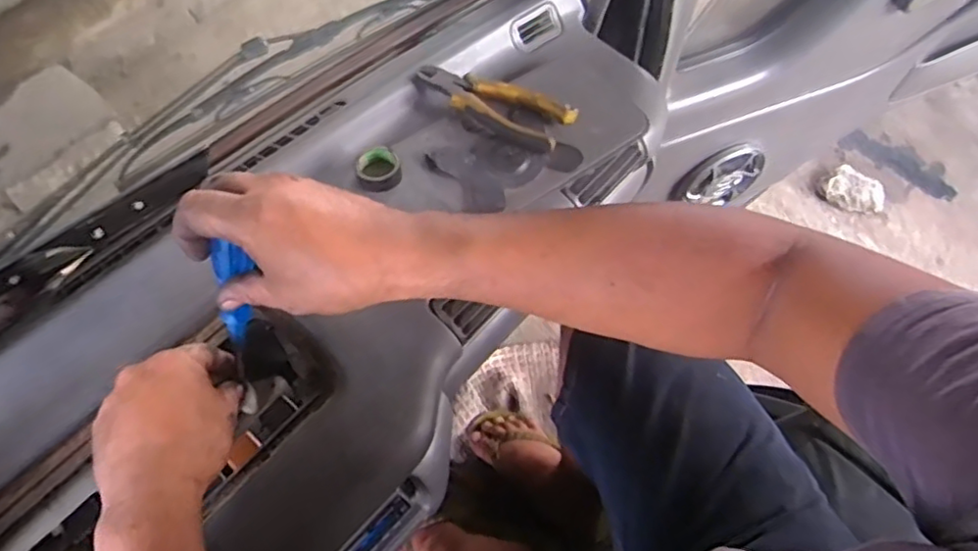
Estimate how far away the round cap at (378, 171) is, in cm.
56.7
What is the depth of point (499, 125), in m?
0.59
